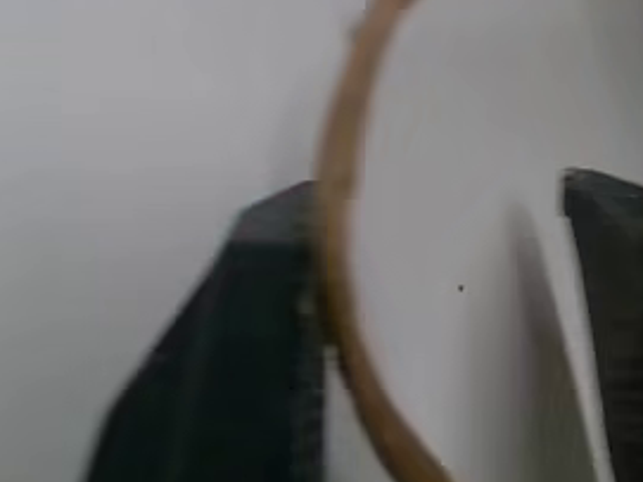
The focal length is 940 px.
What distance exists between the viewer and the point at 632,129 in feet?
0.42

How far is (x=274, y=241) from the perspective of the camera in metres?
0.08

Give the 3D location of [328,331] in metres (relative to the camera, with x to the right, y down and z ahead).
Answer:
(0.001, 0.008, 0.084)

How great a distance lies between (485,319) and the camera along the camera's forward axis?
0.357 ft

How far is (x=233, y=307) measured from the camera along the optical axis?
0.07m

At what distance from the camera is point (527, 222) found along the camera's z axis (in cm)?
11.5

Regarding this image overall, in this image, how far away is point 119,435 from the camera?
0.07 m

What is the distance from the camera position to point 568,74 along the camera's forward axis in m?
0.12

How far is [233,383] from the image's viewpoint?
0.07m

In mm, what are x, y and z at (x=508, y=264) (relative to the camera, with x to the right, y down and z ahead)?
(22, 3, 112)

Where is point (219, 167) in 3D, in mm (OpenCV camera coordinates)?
(-11, -8, 104)

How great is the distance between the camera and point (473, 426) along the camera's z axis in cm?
10.3
